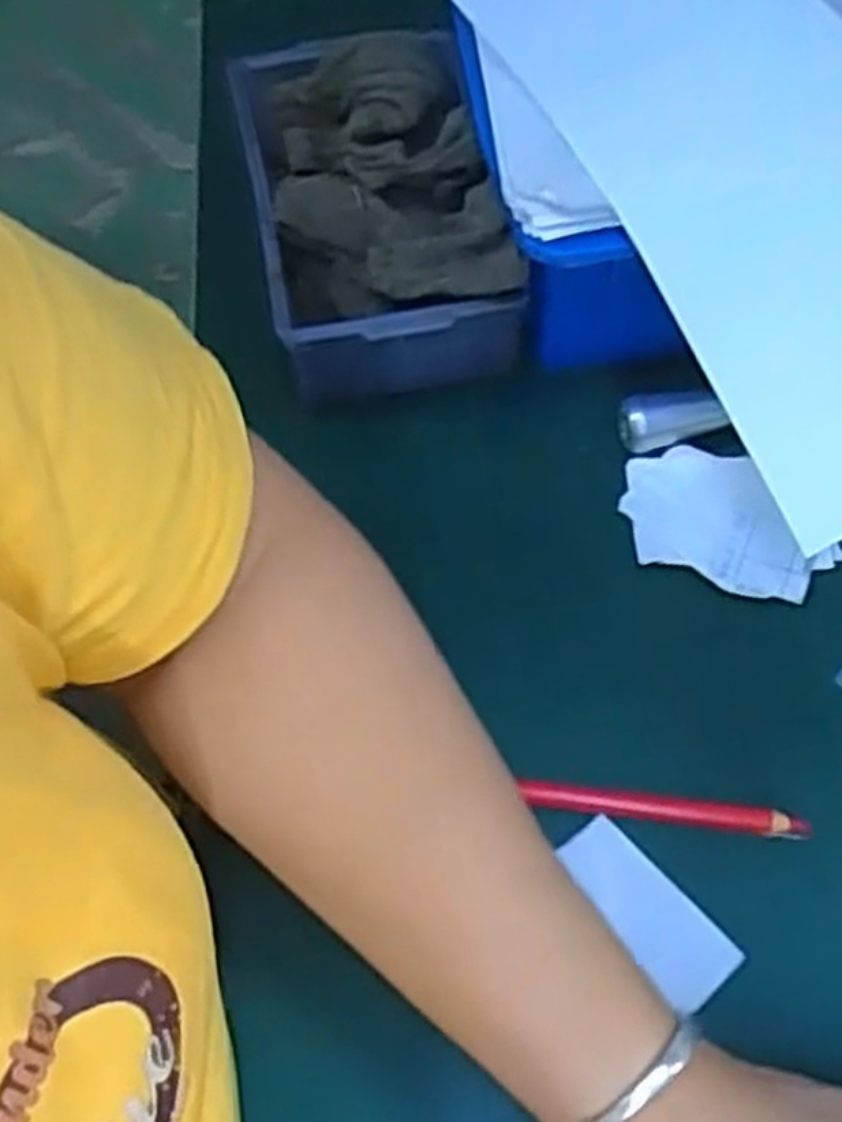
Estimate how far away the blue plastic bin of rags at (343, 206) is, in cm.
42.3
